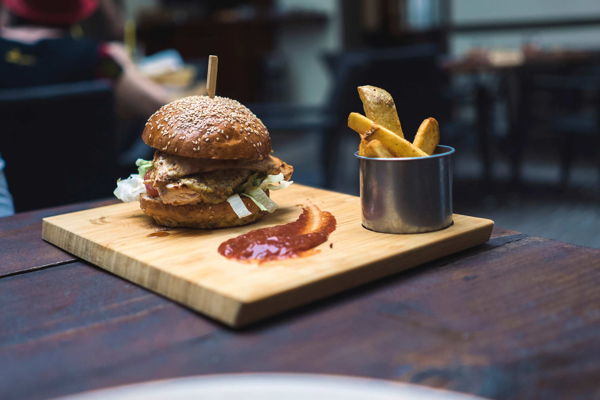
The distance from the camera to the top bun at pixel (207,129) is 68.7 cm.
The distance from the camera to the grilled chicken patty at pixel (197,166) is 69.8 cm.
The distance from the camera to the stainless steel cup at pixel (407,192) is 62.5 cm.
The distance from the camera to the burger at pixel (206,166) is 70.0 cm.
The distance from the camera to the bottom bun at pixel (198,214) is 68.2 cm.
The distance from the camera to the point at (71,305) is 56.1 cm.
